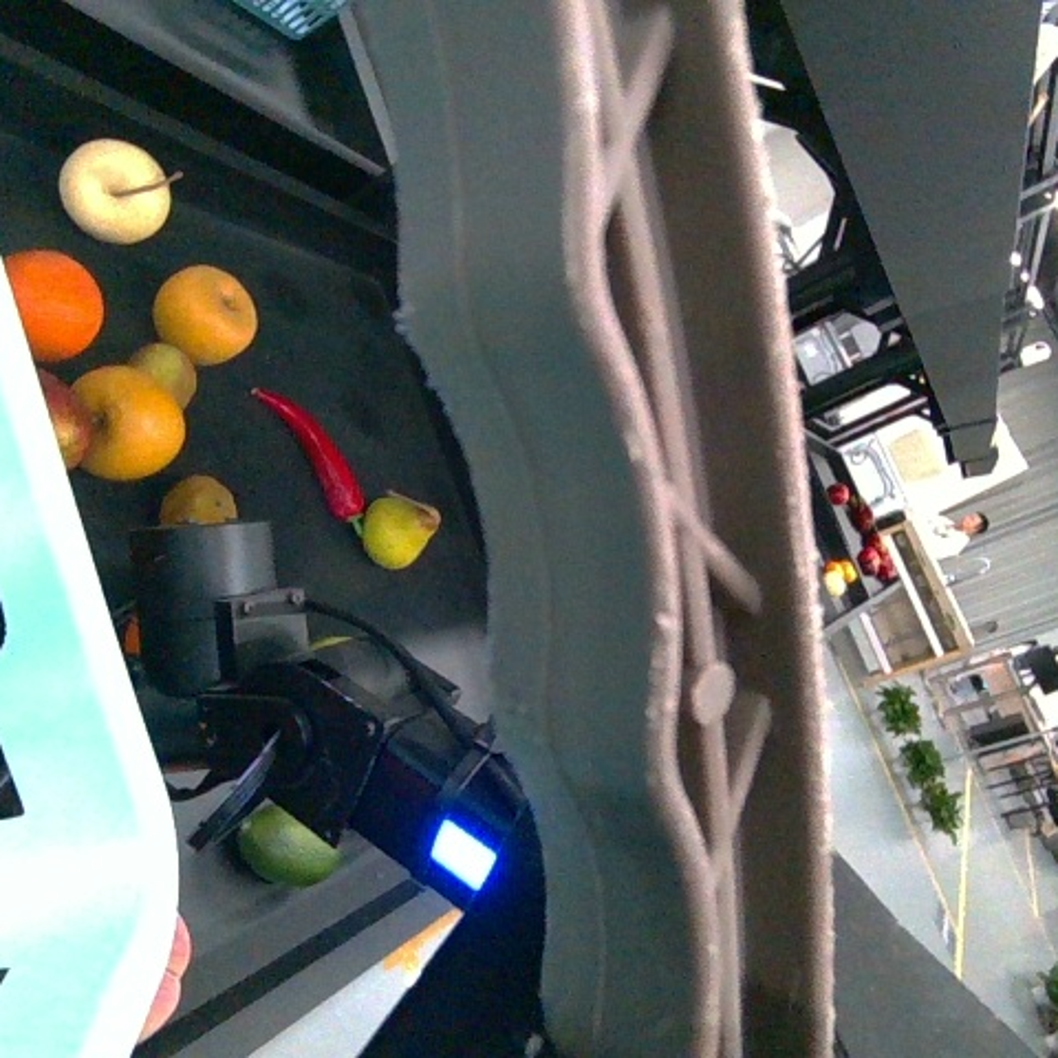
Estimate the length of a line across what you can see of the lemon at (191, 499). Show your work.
Physical size ≈ 5.0 cm
Edge pixels: (164, 499), (234, 499)
Apparent size = 234 - 164 = 70 px
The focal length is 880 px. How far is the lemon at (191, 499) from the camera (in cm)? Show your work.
Distance from the camera = focal length · physical size / apparent size = 880 · 5.0 / 70 = 62.9 cm
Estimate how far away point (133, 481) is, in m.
0.658
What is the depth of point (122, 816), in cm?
21.4
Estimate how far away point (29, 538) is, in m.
0.207
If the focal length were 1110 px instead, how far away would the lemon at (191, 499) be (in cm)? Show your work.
Distance from the camera = focal length · physical size / apparent size = 1110 · 5.0 / 70 = 79.3 cm
